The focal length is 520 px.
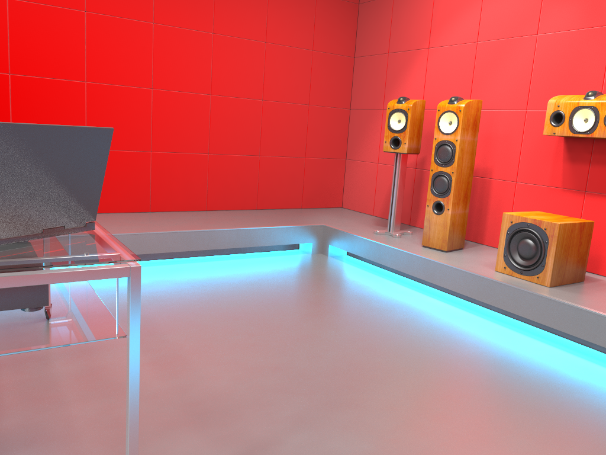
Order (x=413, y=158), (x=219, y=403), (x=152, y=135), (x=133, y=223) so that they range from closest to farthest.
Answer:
(x=219, y=403), (x=133, y=223), (x=152, y=135), (x=413, y=158)

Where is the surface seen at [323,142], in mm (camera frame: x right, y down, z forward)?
(201, -838, 5179)

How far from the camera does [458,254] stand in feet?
11.7

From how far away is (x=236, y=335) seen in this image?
2.57 m

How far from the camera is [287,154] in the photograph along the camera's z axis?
4.99m

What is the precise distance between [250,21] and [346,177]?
1768 mm

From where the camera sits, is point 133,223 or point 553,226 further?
point 133,223

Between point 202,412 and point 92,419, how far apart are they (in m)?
0.36

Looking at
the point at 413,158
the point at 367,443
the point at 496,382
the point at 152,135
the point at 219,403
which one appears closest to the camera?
the point at 367,443

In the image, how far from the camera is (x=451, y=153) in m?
3.52

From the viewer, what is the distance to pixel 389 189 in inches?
190

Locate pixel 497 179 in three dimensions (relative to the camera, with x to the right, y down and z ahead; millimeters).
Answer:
(1430, -351, 3862)

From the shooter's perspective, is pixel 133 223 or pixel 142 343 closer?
pixel 142 343

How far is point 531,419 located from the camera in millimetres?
1970

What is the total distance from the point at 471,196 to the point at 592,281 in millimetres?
1185

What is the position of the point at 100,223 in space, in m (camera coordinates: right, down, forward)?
(-1.46, -0.03, 3.77)

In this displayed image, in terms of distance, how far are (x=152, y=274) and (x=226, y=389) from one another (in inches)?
65.2

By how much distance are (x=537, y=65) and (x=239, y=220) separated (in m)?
2.47

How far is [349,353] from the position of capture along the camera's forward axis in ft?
8.03

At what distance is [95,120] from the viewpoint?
4016 mm

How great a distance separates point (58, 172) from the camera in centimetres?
126

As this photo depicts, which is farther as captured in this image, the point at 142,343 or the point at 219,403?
the point at 142,343

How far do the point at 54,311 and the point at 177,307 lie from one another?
1507 millimetres
